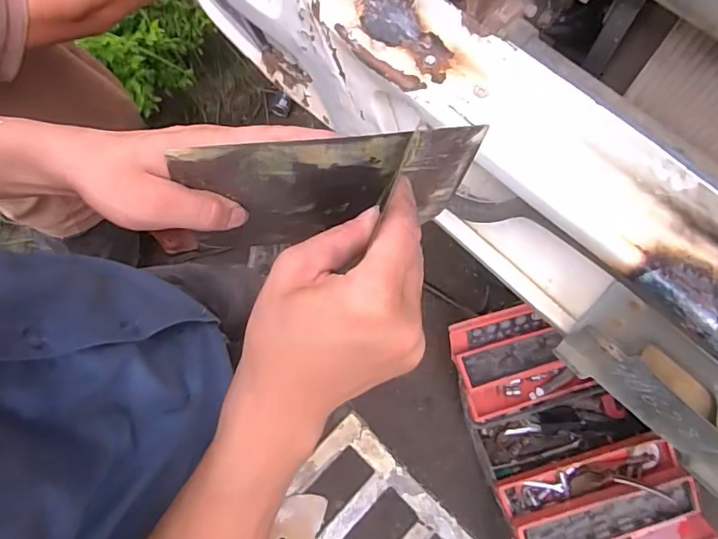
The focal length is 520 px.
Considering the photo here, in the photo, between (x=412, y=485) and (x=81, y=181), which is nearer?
(x=81, y=181)

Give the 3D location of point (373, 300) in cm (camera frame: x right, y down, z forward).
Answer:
(0.7, 1.4, 24.0)

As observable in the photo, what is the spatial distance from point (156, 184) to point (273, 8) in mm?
593

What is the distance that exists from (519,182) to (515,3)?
8.74 inches

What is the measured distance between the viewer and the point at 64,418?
30.4 cm

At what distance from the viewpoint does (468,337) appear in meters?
1.374

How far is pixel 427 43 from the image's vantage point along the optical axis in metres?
0.666

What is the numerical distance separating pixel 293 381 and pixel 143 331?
18.6 centimetres

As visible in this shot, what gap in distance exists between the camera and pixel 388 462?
1.890 feet

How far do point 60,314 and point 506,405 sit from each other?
1234 millimetres

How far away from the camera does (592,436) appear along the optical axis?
142.4 centimetres

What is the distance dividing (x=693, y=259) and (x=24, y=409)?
632mm

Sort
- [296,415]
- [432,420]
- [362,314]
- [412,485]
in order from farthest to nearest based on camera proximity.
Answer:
[432,420]
[412,485]
[296,415]
[362,314]

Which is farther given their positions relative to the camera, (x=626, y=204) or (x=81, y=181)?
(x=626, y=204)

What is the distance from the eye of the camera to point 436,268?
5.249 feet

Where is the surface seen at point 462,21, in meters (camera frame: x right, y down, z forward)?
(0.125, -0.299, 0.612)

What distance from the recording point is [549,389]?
138.1cm

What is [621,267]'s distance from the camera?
599 millimetres

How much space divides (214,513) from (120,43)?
4.557ft

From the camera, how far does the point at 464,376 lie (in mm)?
1377

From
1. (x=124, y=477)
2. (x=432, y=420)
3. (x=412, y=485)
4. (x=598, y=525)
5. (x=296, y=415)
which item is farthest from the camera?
(x=432, y=420)

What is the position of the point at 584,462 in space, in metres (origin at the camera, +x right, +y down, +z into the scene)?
(0.549, 0.467, 1.306)

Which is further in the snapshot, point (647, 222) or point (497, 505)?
point (497, 505)
